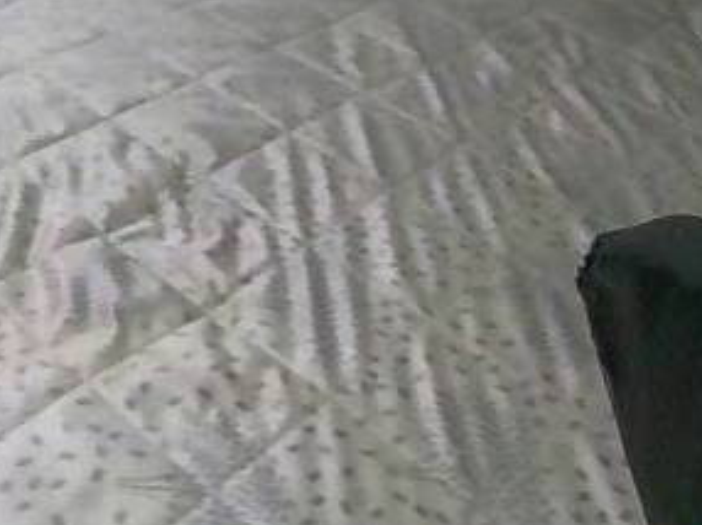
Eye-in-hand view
What's the z-distance of pixel (580, 11) from the camera? Measure in cm. Just the number. Answer: 104.7
Which is the more faraway one, pixel (155, 315) or pixel (141, 165)? Answer: pixel (141, 165)
What's the distance between pixel (278, 180) and pixel (155, 315)? Measure in cm. Just the number. Answer: 17.0
So how far away from us is pixel (455, 268) in this picture? Measure in cm. Just the number. Answer: 70.2
Compare the depth of pixel (644, 8) and pixel (278, 180). Which is farther? Answer: pixel (644, 8)
i need the depth for pixel (241, 155)
Measure in cm. Just the number. Answer: 74.8
